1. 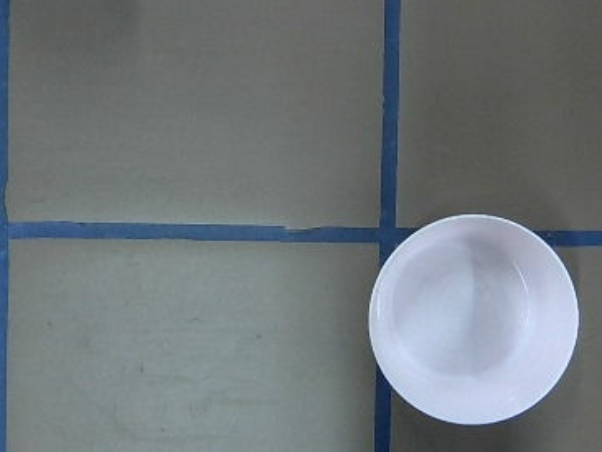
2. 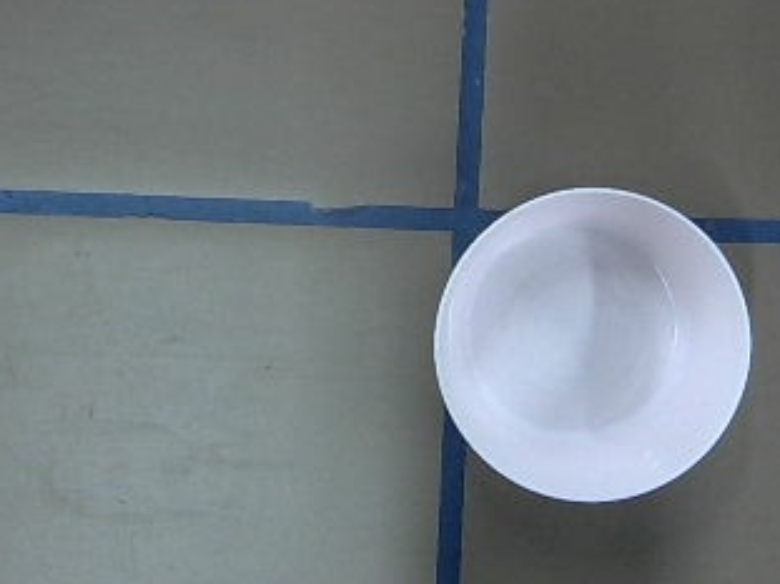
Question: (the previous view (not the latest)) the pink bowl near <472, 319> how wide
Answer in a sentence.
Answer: Side to side, the width of the pink bowl near <472, 319> is about 11.9cm.

